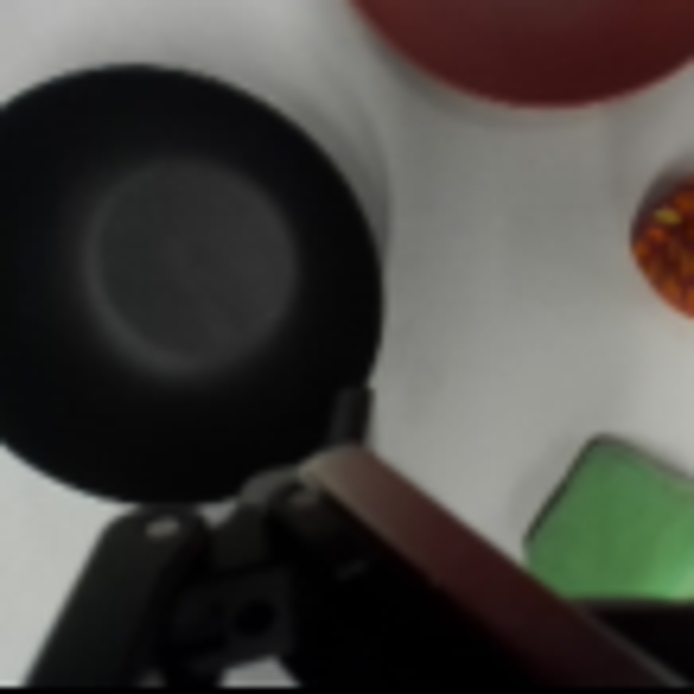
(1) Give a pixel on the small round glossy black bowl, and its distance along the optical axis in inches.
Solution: <149, 276>, 14.2 inches
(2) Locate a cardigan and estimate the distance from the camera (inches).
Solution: This image doesn't seem to have a cardigan in it.
